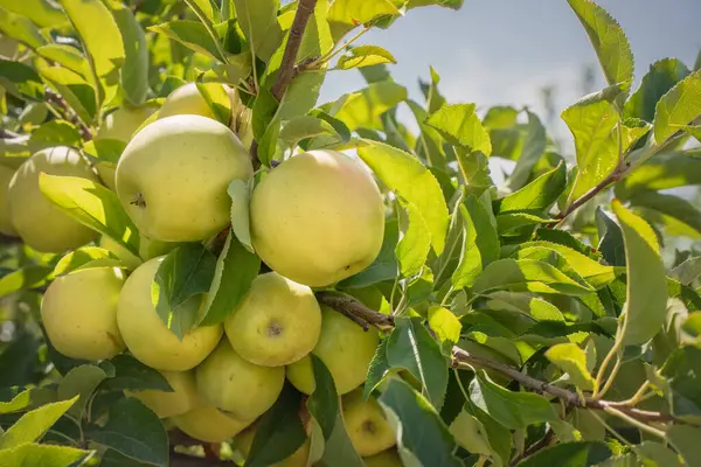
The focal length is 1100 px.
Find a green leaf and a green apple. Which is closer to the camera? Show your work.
Green leaf: pixel (641, 278), depth ≈ 55.5 cm
Green apple: pixel (181, 178), depth ≈ 61.7 cm
Compare the depths: 55.5 < 61.7
Closer to the camera: green leaf
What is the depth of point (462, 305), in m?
0.642
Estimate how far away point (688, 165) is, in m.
0.811
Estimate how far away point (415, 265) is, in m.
0.639
